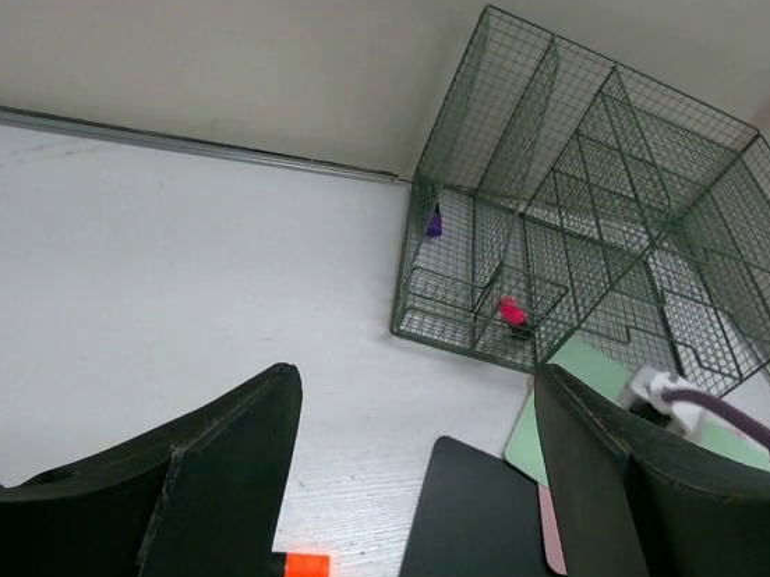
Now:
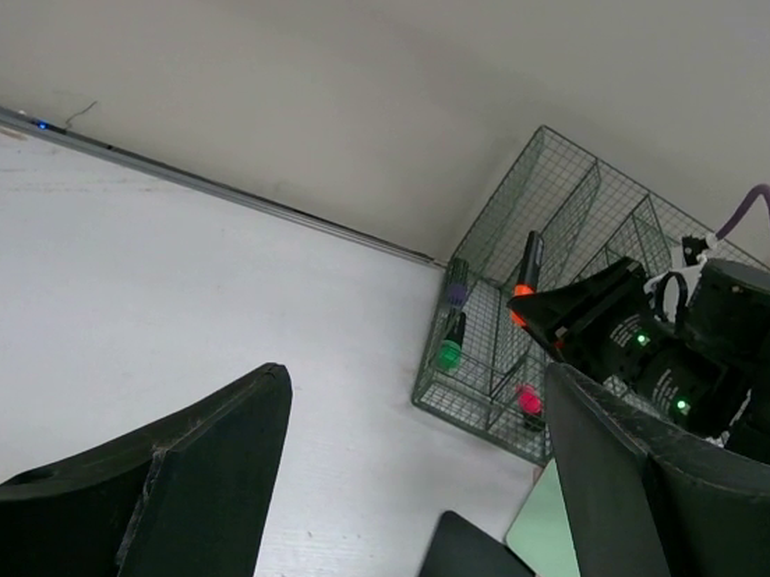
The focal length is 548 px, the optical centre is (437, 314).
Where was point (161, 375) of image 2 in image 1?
[120, 351]
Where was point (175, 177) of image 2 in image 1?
[97, 133]
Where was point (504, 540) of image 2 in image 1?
[502, 454]
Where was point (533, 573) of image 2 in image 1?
[536, 482]
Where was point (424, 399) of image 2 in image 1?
[403, 326]
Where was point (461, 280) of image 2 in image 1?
[428, 194]
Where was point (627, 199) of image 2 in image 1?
[592, 76]
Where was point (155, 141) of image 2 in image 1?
[64, 96]
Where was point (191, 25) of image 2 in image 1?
out of view
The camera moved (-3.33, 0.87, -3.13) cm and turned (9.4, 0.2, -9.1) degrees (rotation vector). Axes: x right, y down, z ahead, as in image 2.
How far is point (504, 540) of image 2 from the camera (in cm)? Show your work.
Match in image 1: (502, 454)
Lens distortion: small
Corrected for the turn = (502, 454) rotated by (-9.4, -0.2, 9.1) degrees = (472, 564)
Parallax in x = 472 - 504 = -32 px
Pixels from centre = 472 - 437 = 35 px
Depth = (focal length × move right - pixels from centre × move ahead) / parallax = (548 × (-3.33) - 35 × (-3.13)) / (-32) = (-1824.84 - (-109.55)) / (-32) = -1715.29 / (-32) = 53.6 cm
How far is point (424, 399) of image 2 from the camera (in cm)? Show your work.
Match in image 1: (403, 326)
Lens distortion: small
Corrected for the turn = (403, 326) rotated by (-9.4, -0.2, 9.1) degrees = (392, 411)
Parallax in x = 392 - 424 = -32 px
Pixels from centre = 392 - 437 = -45 px
Depth = (focal length × move right - pixels from centre × move ahead) / parallax = (548 × (-3.33) - (-45) × (-3.13)) / (-32) = (-1824.84 - 140.85) / (-32) = -1965.69 / (-32) = 61.4 cm
